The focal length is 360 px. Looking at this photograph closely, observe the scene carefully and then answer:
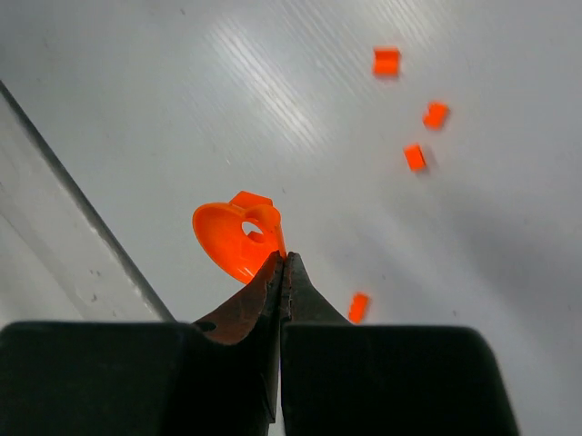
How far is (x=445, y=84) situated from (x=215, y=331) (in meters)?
0.228

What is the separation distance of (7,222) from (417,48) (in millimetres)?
519

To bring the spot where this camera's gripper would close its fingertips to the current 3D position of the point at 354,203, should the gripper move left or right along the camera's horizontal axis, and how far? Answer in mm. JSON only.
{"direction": "right", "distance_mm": 49}

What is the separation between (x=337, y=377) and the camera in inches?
1.22

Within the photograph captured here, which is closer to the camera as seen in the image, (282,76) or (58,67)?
(282,76)

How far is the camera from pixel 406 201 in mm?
263

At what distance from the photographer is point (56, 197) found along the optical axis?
1.305 ft

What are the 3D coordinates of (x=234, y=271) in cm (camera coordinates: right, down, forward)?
(-2.9, 2.5, 16.4)

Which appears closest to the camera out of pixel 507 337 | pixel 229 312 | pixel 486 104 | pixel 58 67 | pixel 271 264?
pixel 229 312

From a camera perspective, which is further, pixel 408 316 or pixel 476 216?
pixel 408 316

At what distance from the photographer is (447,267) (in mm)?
264

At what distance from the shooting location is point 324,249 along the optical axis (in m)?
0.297

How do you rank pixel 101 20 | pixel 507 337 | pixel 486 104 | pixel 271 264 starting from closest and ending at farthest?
pixel 271 264 < pixel 486 104 < pixel 507 337 < pixel 101 20

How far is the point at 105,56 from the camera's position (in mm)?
332

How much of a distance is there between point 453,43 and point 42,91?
0.398 meters

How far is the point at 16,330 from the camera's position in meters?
0.034

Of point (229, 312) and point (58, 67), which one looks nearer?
point (229, 312)

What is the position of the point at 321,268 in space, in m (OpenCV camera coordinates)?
(0.020, 0.044, 0.302)

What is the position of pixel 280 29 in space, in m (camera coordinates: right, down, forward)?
(-0.013, -0.140, 0.266)

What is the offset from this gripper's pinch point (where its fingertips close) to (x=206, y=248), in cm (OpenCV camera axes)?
(-3.6, -0.4, 1.2)

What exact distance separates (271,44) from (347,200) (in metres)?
0.132

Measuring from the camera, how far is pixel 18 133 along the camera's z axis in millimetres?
396

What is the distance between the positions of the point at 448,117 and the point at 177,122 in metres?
0.225

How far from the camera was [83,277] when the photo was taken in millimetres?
416

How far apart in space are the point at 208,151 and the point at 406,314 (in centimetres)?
21.6

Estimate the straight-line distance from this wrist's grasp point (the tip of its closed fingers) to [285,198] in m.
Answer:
0.153

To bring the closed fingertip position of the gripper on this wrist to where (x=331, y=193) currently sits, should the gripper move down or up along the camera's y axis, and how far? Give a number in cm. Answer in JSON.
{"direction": "up", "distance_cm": 3.6}
